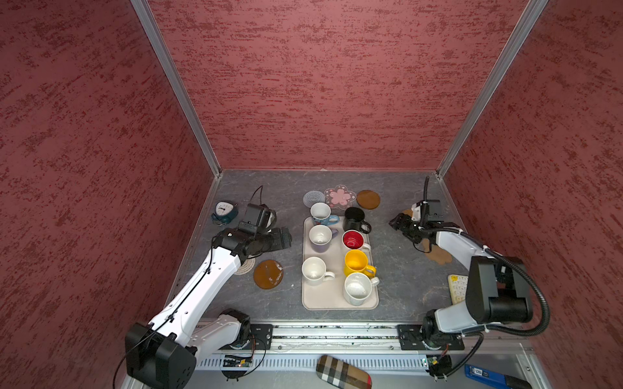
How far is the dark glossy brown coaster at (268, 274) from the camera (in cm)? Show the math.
Physical size ≈ 11.9 cm
Edges: (253, 274), (284, 274)
Apparent size = 284 − 253 = 31 px
Focal length ≈ 230 px
Depth = focal length × physical size / apparent size = 230 × 11.9 / 31 = 88.3 cm
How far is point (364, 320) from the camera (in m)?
0.798
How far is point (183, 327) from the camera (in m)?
0.407
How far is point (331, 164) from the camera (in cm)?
124.2
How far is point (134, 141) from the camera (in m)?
0.715
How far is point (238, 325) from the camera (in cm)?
64.1
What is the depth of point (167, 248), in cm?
88.3
